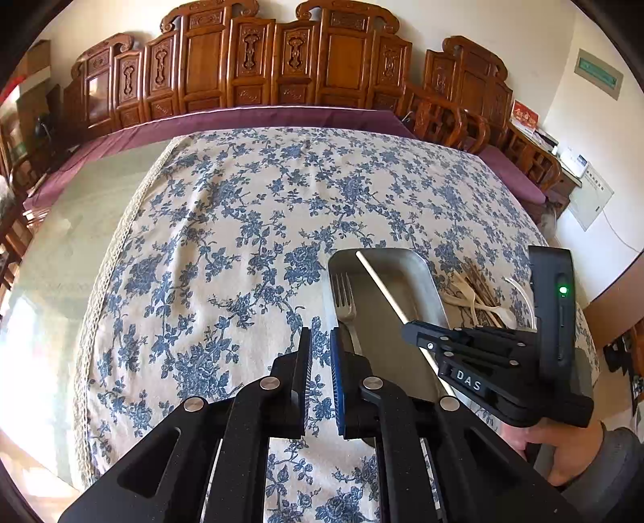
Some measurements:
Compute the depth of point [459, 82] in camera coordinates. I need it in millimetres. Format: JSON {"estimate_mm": 947}
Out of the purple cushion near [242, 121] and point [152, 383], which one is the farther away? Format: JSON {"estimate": "purple cushion near [242, 121]"}
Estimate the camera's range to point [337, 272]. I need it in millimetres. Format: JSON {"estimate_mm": 292}
